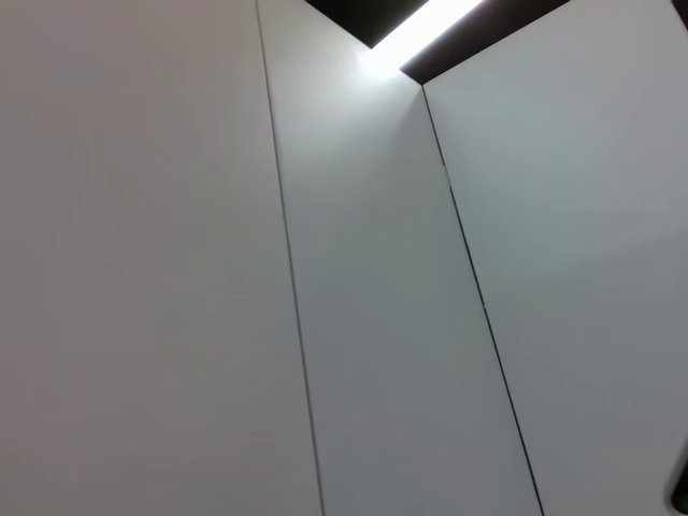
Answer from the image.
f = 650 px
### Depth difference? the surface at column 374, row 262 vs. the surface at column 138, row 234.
approx. 0.29 m

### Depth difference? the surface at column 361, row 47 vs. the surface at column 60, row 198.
approx. 0.62 m

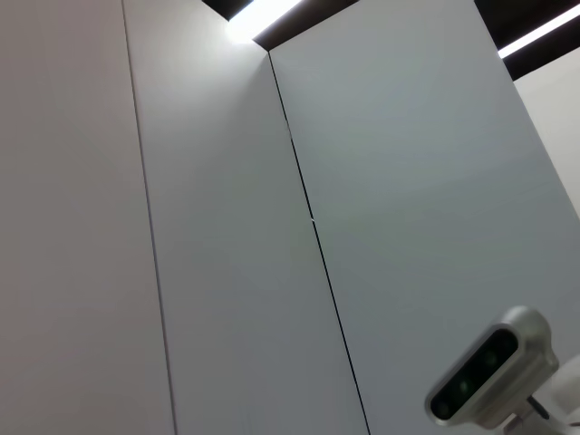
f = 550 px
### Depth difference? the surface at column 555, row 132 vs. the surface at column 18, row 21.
approx. 1.47 m

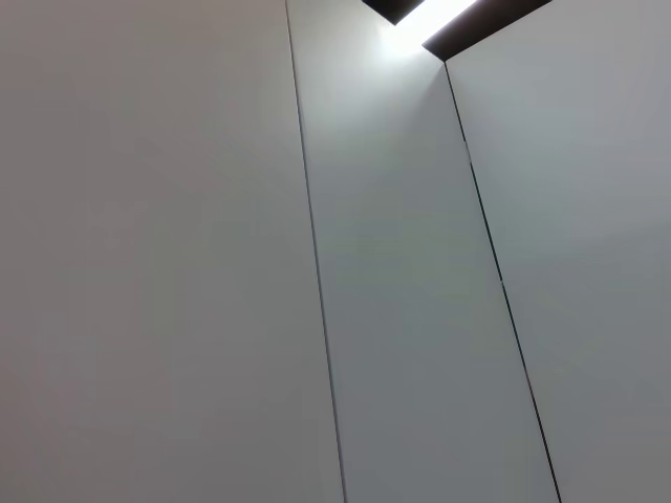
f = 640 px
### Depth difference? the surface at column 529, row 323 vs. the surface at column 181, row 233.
approx. 0.45 m

